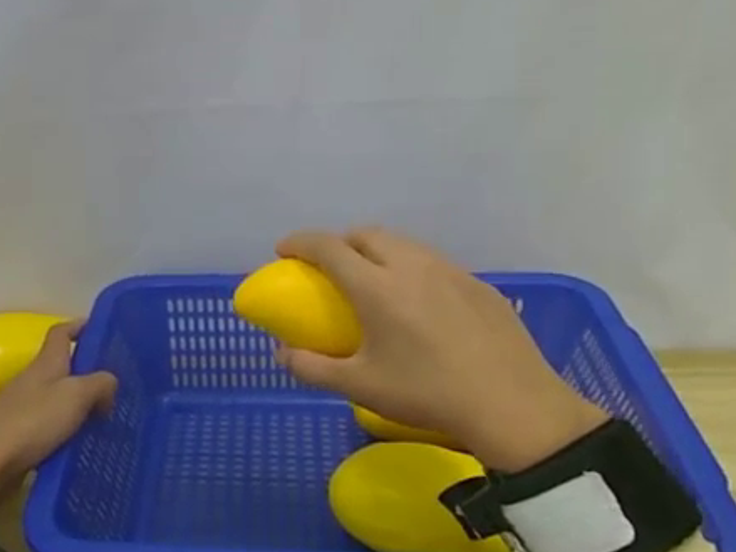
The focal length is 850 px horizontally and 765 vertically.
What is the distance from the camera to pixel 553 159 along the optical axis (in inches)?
26.07

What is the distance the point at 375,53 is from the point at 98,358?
30.3 centimetres

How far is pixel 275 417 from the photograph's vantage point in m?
0.641

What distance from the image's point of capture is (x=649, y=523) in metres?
0.373

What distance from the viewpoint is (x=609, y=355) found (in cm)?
58.7

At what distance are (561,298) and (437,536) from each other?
0.711ft

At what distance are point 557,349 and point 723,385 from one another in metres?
0.142

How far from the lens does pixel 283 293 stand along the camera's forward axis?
18.06 inches

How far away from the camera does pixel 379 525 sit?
49.8cm

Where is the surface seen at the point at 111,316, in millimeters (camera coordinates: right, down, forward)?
(-176, 33, 576)

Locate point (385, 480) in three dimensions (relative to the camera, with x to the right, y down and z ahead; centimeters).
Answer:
(0.7, 12.6, 50.7)

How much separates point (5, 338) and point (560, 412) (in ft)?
1.455

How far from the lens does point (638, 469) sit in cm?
38.1

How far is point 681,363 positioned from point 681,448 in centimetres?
24.1

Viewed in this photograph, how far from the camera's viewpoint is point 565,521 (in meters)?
0.372

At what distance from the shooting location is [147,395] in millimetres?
625

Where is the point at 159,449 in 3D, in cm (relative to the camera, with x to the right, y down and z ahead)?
(-14.7, 13.8, 60.2)
